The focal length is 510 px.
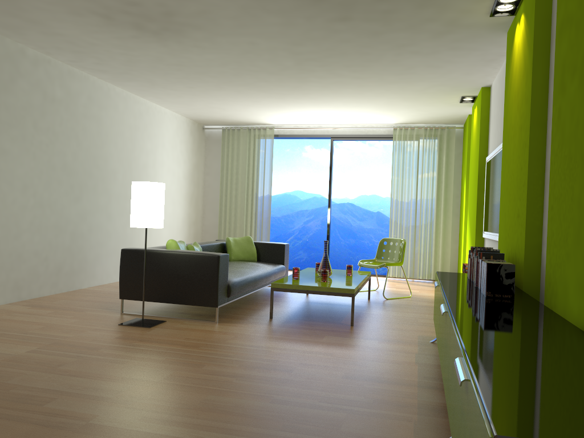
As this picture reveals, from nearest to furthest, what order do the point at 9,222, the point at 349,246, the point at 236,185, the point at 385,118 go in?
the point at 9,222
the point at 385,118
the point at 236,185
the point at 349,246

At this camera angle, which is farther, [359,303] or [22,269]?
[359,303]

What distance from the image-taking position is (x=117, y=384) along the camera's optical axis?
2.88 meters

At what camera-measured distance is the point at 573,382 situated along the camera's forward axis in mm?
1363

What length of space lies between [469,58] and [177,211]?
17.6ft

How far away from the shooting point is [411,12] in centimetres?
398

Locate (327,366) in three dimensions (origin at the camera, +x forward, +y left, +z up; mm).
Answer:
(3396, -236, -990)

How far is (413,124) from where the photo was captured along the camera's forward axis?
8.54 metres

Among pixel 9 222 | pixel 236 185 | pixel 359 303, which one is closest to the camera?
pixel 9 222

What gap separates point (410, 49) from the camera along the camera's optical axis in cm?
484

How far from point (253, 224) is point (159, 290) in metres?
4.59

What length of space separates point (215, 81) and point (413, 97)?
8.54 feet

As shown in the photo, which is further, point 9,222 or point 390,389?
point 9,222

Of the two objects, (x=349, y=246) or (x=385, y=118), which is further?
(x=349, y=246)

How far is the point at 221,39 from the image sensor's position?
15.6ft

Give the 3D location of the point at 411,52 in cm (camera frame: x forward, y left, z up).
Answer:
(491, -116, 162)

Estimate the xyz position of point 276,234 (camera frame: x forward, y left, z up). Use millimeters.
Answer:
(15158, 470, -453)

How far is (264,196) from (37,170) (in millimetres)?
4347

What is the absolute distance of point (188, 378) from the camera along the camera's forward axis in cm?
303

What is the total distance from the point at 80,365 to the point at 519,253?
297 cm

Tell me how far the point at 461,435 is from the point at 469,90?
5.43 m

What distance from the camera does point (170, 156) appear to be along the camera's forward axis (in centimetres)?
830

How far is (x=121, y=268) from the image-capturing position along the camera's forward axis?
4.80 metres
